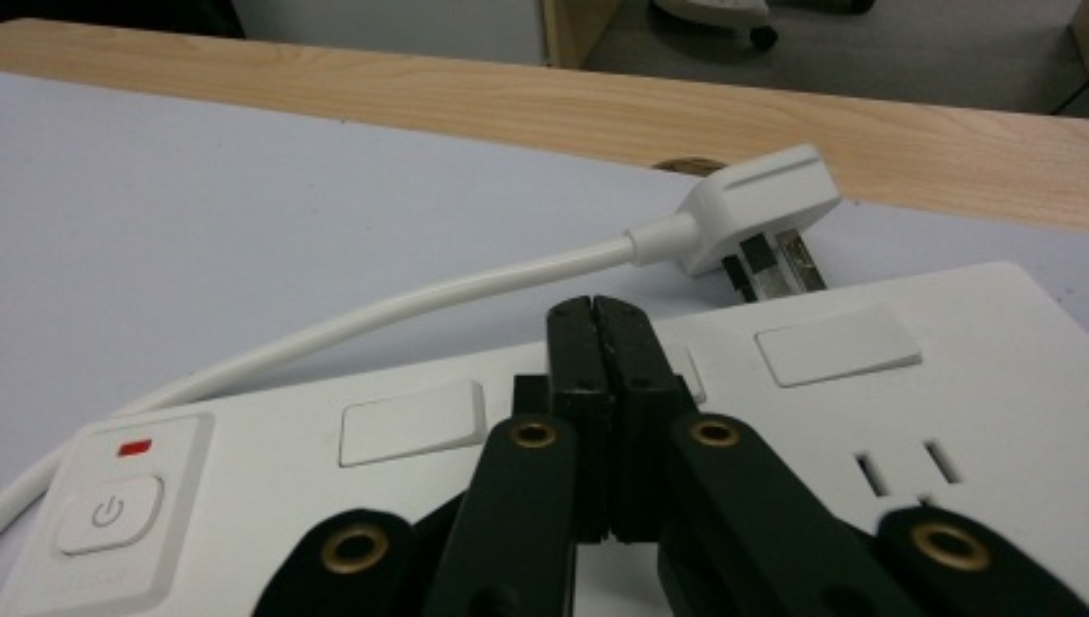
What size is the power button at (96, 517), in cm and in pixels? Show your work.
Physical size ≈ 1.9 cm
Endpoints: (59, 524), (157, 506)
Size in the image = √((157 − 59)² + (524 − 506)²) = 100 px
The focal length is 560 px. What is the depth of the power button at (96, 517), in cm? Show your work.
Depth = focal length × physical size ÷ size in the image = 560 × 1.9 ÷ 100 = 10.6 cm
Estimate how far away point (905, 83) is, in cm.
130.6
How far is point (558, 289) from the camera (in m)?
0.168
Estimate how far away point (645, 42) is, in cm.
156.2
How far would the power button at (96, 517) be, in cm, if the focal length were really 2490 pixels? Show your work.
Depth = focal length × physical size ÷ size in the image = 2490 × 1.9 ÷ 100 = 47.3 cm
